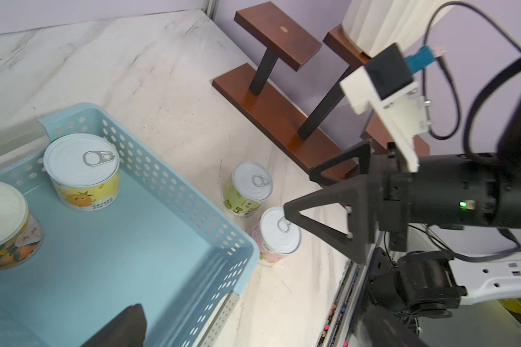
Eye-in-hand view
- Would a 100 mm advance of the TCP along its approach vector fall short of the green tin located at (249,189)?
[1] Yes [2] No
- 1
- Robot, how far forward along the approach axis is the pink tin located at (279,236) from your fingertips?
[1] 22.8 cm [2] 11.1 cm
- 1
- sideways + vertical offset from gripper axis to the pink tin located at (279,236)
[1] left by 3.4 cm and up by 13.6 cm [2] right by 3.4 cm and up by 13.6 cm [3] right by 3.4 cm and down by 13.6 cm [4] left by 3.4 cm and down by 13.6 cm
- 3
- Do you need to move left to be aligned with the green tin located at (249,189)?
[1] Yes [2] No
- 1
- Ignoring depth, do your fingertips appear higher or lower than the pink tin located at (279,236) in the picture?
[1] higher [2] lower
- 2
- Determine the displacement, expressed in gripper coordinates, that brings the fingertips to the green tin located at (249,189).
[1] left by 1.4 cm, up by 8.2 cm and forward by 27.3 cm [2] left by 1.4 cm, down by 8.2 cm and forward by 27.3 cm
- 2
